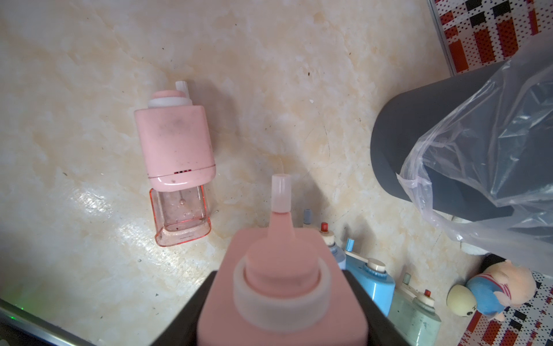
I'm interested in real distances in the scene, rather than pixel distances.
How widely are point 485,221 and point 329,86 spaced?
0.25m

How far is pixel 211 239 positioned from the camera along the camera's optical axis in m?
0.26

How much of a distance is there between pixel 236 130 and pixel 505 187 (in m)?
0.28

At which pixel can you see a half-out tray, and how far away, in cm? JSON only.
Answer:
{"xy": [181, 216], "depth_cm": 23.9}

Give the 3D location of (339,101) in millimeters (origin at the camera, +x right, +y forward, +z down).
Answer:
(97, 314, -105)

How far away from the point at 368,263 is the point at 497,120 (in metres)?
0.23

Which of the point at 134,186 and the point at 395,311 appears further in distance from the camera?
the point at 395,311

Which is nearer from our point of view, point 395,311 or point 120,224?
point 120,224

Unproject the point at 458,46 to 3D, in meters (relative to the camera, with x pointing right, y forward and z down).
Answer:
(0.403, 0.437, -0.262)

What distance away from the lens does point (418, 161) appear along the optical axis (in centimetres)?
24.6

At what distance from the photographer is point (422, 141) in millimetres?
237

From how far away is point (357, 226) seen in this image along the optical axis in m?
0.36

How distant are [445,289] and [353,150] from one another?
0.48 metres

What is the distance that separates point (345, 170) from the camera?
0.33m

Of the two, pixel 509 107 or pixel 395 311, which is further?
pixel 395 311

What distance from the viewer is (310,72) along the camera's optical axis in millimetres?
288

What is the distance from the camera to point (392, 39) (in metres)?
0.34

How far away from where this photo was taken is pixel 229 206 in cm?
26.2
